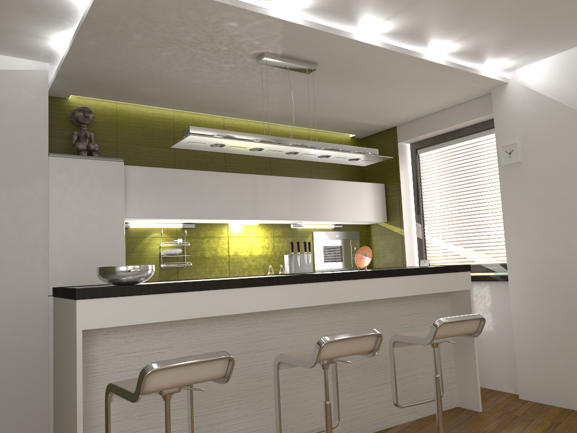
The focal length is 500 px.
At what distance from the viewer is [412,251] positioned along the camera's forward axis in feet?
17.9

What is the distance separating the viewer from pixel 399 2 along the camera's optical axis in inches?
120

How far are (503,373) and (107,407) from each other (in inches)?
140

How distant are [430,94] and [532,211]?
4.41ft

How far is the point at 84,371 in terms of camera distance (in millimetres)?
2515

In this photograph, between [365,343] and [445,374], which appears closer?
[365,343]

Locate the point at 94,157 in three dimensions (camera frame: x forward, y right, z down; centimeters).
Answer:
(377, -146, -44)

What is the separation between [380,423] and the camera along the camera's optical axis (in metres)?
3.55

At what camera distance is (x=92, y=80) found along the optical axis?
3.81 m

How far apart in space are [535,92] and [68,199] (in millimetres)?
3758

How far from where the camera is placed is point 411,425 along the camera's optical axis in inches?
142

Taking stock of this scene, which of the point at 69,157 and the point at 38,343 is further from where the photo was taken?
the point at 69,157

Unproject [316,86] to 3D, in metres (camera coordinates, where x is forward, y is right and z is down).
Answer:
(4.16, 0.23, -1.08)

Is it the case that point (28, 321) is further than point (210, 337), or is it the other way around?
point (28, 321)

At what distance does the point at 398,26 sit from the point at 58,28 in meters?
2.20

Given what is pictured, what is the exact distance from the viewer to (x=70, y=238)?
361 centimetres

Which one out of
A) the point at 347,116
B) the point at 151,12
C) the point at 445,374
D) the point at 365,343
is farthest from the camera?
the point at 347,116

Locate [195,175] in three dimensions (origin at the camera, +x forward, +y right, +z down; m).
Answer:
(4.36, -0.81, -0.36)

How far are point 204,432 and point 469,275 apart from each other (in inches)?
92.3

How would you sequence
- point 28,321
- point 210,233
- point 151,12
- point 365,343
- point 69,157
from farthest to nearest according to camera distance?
point 210,233
point 69,157
point 28,321
point 151,12
point 365,343

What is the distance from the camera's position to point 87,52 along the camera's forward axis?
3.32 metres

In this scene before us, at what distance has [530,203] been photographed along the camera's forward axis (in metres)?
4.11

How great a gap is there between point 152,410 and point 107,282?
73 centimetres
